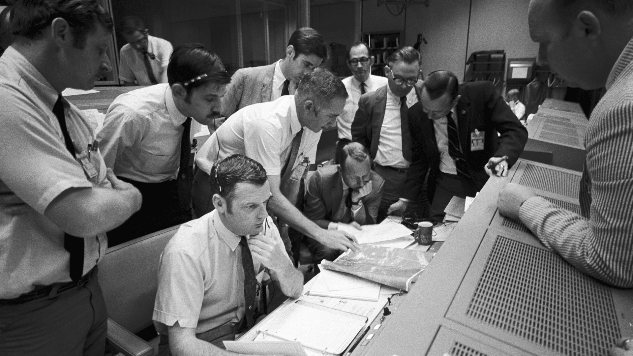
The real width of the seated man at console located at [221, 265] is roughly 1.7 feet.
In this photo, of the short-sleeved white shirt located at [204, 275] and the dark necktie located at [70, 240], the one closer to the camera is the dark necktie.
The Euclidean distance from the dark necktie located at [70, 240] to the dark trousers located at [206, 337] measures 1.9 feet.
